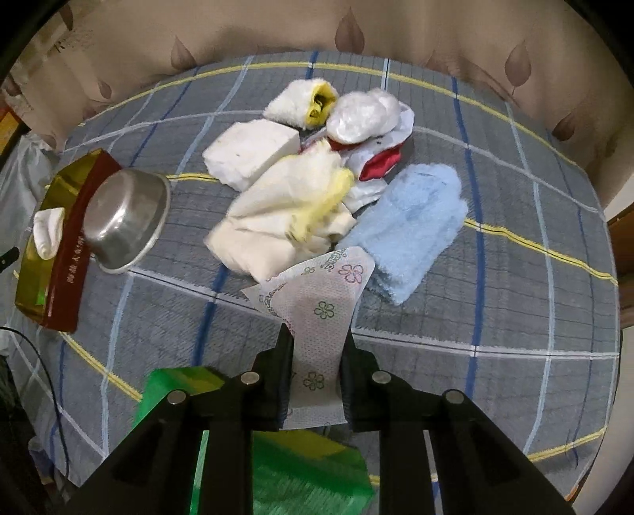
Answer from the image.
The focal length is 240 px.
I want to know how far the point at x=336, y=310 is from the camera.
Close to 0.12m.
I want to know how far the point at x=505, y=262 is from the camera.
Close to 0.17m.
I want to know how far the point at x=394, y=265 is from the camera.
Close to 0.14m.
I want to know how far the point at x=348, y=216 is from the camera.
Close to 0.15m.
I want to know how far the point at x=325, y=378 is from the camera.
Close to 0.11m.
